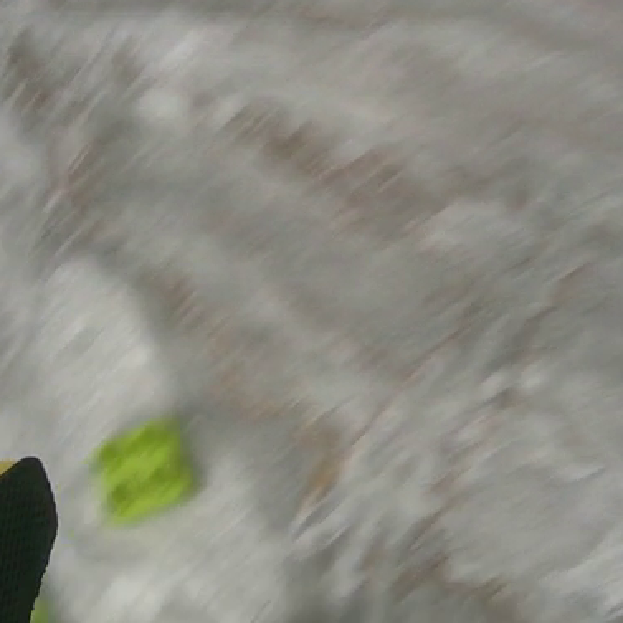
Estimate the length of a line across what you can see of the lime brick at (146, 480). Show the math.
True size ≈ 3.3 cm
Endpoints: (129, 431), (158, 513)
Size in the image = √((158 − 129)² + (513 − 431)²) = 87 px
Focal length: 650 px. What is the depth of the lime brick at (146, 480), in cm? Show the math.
Depth = focal length × true size ÷ size in the image = 650 × 3.3 ÷ 87 = 24.7 cm
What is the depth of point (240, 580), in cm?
24.6
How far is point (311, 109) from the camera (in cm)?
33.8
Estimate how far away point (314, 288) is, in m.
0.295
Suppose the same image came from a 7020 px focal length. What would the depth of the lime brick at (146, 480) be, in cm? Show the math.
Depth = focal length × true size ÷ size in the image = 7020 × 3.3 ÷ 87 = 266.3 cm
